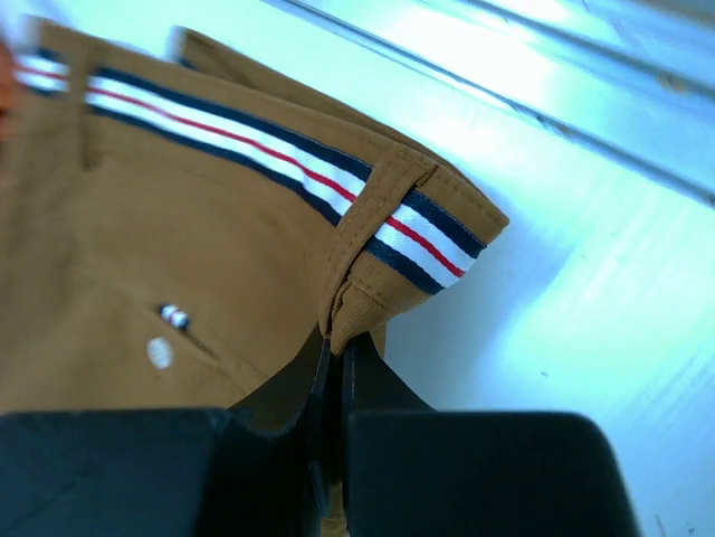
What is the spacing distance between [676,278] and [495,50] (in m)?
0.10

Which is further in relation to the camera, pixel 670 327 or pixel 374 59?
pixel 374 59

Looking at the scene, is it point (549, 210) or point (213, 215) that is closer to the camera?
point (549, 210)

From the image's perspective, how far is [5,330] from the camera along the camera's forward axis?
0.775 ft

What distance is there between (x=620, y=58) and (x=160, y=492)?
0.18m

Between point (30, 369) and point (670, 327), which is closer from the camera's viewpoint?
point (670, 327)

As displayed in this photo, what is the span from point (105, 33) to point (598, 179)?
27.4 centimetres

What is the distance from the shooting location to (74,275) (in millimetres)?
229

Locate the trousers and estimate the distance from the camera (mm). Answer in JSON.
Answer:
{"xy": [146, 247], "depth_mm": 214}

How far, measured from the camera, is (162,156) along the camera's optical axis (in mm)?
209

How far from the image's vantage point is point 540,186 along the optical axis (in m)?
0.16

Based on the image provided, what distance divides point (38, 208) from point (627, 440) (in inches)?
11.40

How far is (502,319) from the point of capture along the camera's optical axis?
0.548 ft

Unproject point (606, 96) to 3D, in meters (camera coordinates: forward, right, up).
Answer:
(0.149, 0.084, 0.060)

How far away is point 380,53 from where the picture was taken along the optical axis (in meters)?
0.18

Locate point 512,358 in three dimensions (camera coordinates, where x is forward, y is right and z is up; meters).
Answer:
(0.166, 0.057, -0.033)

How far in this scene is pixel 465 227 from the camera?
134 millimetres

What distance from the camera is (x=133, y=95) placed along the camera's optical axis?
20.5 centimetres
